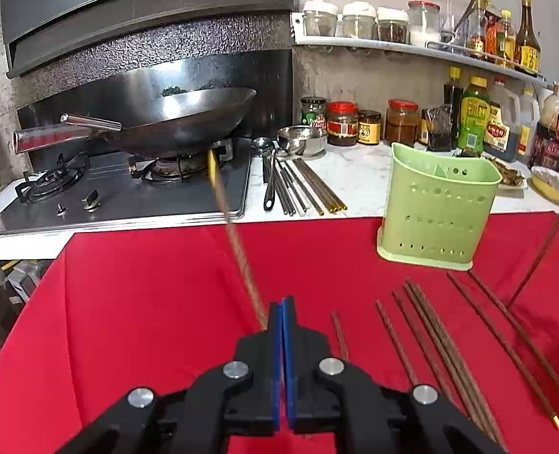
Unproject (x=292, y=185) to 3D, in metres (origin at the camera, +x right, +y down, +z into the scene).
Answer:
(0.025, -0.078, 0.563)

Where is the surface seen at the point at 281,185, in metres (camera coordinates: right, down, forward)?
(0.005, -0.079, 0.565)

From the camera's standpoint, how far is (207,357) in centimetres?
26.2

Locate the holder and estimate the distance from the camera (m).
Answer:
(438, 212), 0.318 m

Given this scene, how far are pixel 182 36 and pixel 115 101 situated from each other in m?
0.269

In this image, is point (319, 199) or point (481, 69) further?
point (481, 69)

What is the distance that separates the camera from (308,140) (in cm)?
67.4

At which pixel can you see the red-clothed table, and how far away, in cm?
(132,299), 32.3 cm

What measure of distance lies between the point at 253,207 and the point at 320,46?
0.493 meters

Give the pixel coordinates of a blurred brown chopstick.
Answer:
(237, 241)

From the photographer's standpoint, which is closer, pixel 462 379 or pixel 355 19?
pixel 462 379

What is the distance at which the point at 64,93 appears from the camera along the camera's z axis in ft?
2.242

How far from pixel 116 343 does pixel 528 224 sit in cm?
68.7

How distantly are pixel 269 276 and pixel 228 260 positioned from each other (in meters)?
0.063

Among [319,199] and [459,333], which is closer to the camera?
[459,333]

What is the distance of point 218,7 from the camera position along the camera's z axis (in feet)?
1.894

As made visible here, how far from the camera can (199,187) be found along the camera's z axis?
551 millimetres

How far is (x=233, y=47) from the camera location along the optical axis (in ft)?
2.216

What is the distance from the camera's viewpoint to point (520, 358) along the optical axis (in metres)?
0.221

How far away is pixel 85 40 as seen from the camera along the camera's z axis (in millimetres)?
572
